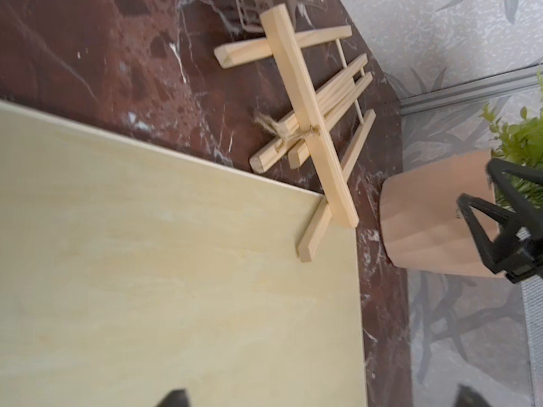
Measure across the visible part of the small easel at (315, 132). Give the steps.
Real span ≈ 22.3 cm
Edges: (275, 7), (346, 226)
Apparent span = √((346 − 275)² + (226 − 7)²) = 230 px
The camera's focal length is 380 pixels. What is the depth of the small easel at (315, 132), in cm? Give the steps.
Depth = focal length × real span ÷ apparent span = 380 × 22.3 ÷ 230 = 36.8 cm
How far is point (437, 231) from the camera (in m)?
0.58
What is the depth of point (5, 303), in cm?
16.7
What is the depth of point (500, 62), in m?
0.79
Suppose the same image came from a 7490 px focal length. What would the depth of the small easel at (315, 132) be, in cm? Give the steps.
Depth = focal length × real span ÷ apparent span = 7490 × 22.3 ÷ 230 = 726.2 cm
